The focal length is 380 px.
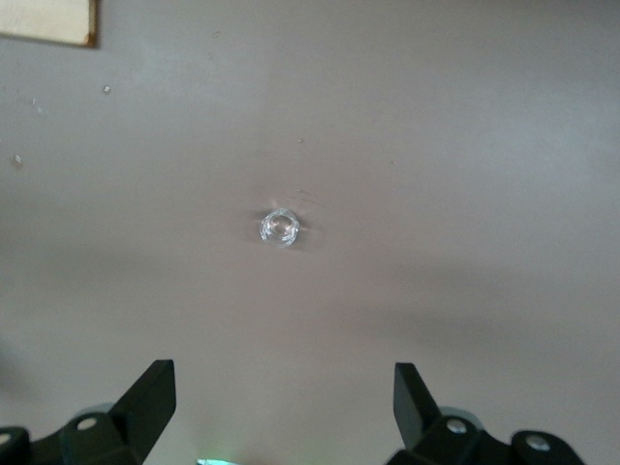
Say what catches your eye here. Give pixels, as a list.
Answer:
- small clear glass (279, 227)

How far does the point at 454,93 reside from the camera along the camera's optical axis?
1.675 ft

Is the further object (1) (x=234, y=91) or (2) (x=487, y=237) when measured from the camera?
(2) (x=487, y=237)

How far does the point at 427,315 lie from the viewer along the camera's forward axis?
22.90 inches

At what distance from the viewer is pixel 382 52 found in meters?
0.501

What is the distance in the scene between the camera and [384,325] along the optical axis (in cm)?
58.6

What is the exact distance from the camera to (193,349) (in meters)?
0.601

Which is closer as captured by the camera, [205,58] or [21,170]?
[205,58]

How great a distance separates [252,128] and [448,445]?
489 millimetres

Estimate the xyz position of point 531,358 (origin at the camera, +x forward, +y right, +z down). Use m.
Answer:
(0.595, 0.351, 0.200)

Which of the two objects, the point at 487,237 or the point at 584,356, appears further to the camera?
the point at 584,356

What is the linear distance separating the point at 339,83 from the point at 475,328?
0.422 meters

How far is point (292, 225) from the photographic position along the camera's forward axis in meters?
0.554

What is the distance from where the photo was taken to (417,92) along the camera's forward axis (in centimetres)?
51.1

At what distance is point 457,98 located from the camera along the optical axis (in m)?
0.512

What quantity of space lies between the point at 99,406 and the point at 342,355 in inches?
16.56

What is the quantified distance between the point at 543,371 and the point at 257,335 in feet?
1.526

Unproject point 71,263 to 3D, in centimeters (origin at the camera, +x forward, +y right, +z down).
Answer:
(57.4, -37.2, 4.6)
